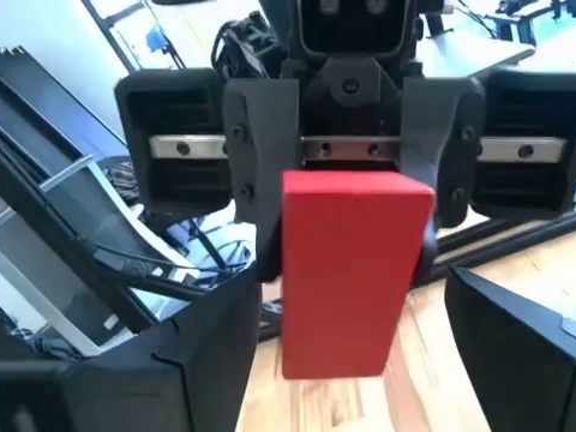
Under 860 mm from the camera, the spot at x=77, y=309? No.
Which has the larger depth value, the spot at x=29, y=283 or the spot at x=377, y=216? Between the spot at x=29, y=283 and the spot at x=377, y=216, the object deeper in the scene is the spot at x=29, y=283.
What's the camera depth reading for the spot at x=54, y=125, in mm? The spot at x=54, y=125 is at a depth of 2671 mm.
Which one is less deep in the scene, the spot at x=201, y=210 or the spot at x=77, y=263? Measured from the camera, the closer of the spot at x=201, y=210 and the spot at x=77, y=263 is the spot at x=201, y=210.
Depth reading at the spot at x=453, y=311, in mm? In this image, the depth of the spot at x=453, y=311 is roughly 96 mm.
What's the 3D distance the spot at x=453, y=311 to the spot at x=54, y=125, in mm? Measured in 3D, the distance from the spot at x=453, y=311 to the spot at x=54, y=125 is 3076 mm.
